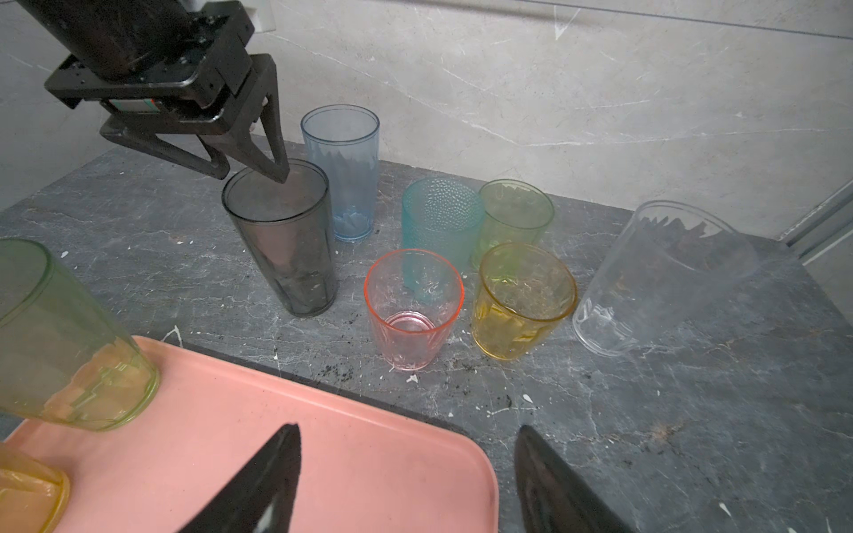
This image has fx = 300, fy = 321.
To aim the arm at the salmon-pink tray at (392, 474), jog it one centimetre to the left and sixteen centimetres down.
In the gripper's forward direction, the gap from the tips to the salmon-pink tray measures eight centimetres.
